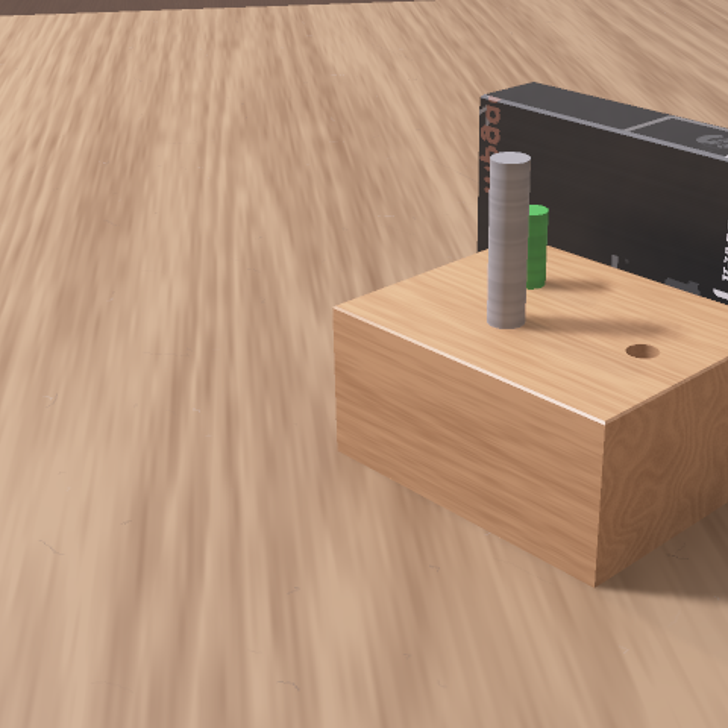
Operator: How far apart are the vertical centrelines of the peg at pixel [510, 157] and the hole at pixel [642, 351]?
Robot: 1.3 inches.
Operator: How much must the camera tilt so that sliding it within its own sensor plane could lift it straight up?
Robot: 26 degrees.
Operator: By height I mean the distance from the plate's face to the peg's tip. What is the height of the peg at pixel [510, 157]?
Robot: 1.5 inches.
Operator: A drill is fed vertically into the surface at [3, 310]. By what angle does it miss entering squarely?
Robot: 0 degrees.
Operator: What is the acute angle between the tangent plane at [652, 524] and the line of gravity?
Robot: 0 degrees.
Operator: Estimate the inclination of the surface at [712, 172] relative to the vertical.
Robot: 0 degrees.
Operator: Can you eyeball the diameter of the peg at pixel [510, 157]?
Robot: 0.3 inches.
